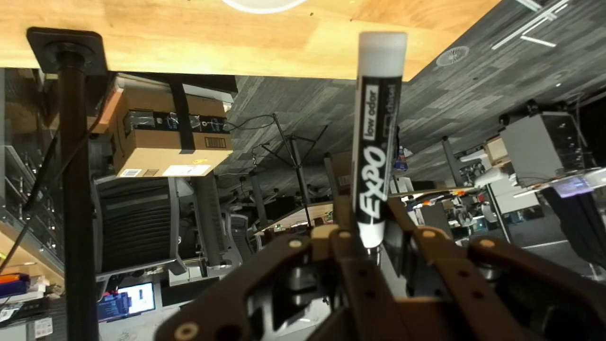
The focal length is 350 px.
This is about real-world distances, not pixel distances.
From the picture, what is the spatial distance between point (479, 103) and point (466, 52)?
114.0cm

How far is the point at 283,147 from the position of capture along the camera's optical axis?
3.089m

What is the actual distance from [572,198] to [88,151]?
15.645 ft

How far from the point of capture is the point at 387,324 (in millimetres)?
76

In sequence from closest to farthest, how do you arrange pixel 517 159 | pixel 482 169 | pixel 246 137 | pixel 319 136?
pixel 246 137 → pixel 319 136 → pixel 517 159 → pixel 482 169

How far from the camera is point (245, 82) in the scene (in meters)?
2.017

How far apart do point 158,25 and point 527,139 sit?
170.68 inches

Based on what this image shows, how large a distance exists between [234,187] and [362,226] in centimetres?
366.4

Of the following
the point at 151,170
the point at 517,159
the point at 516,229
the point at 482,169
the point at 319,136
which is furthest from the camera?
the point at 516,229

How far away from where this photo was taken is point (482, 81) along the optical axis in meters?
2.859

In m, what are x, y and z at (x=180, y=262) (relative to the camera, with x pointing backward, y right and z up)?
(-2.428, -0.868, -0.631)

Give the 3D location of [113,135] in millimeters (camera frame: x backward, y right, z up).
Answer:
(-1107, -608, 118)

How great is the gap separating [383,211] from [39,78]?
194.7 centimetres

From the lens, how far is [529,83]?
3.105 m

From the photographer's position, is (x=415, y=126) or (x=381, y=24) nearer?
(x=381, y=24)

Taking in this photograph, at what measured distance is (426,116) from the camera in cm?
330.9

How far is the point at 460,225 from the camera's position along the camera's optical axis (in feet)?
19.749

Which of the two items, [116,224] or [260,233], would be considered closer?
[116,224]

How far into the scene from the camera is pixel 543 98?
361.8 centimetres

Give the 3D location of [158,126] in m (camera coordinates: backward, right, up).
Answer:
(-1.030, -0.432, 0.137)

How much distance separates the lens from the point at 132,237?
176.1 centimetres

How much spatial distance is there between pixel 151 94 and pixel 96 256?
1.072 metres

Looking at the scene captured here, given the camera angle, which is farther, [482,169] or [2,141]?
[482,169]
